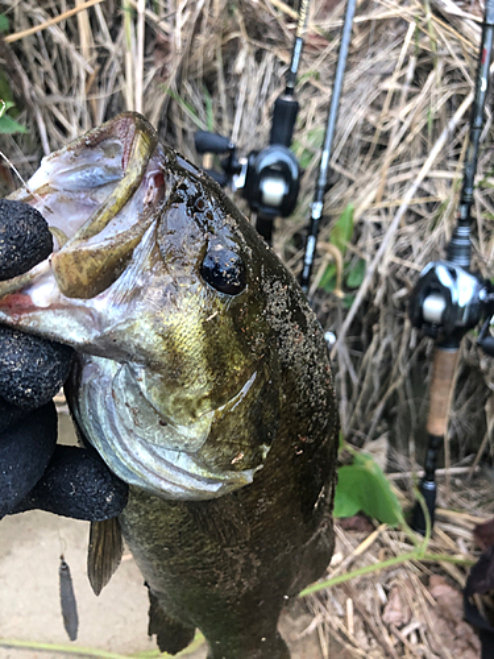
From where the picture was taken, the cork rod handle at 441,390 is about 62.0 centimeters away.
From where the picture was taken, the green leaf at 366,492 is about 63.4 centimeters away.
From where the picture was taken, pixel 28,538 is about 64.7 centimeters away.
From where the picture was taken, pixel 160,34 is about 70.1 centimeters away.
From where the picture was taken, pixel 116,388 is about 34.1 centimeters away.
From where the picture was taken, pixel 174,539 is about 40.8 centimeters away.
